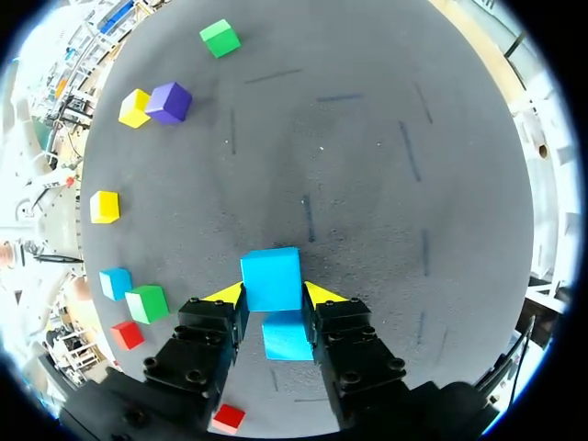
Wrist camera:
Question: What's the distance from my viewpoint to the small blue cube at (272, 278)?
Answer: 96 millimetres

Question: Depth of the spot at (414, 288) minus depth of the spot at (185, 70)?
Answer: -46 millimetres

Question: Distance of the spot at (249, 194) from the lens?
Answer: 136 millimetres

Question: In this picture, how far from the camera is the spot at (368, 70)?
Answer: 118 millimetres

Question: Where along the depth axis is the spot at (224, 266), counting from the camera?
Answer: 139 millimetres

